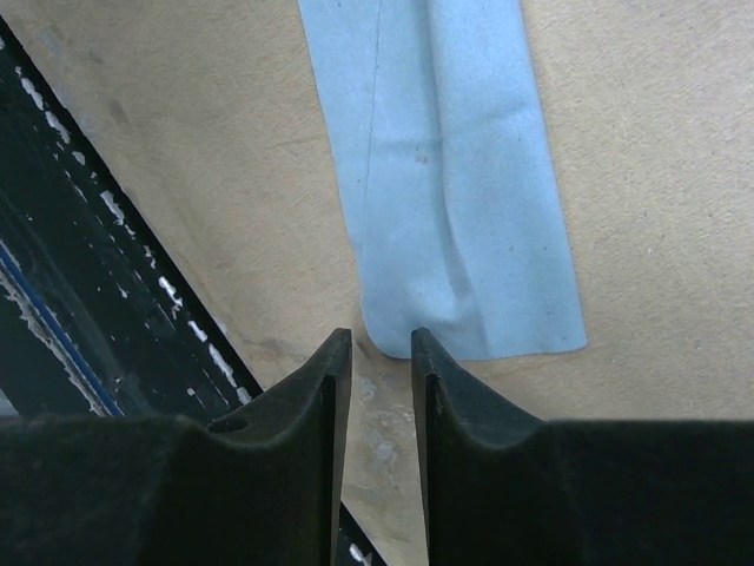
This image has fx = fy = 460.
Question for the scene: gripper goes 6.1 centimetres ahead in its facing direction — is the light blue cloth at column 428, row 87 still beyond it?
Answer: No
On which side, left or right, of the fingers is the light blue cloth?
Answer: right
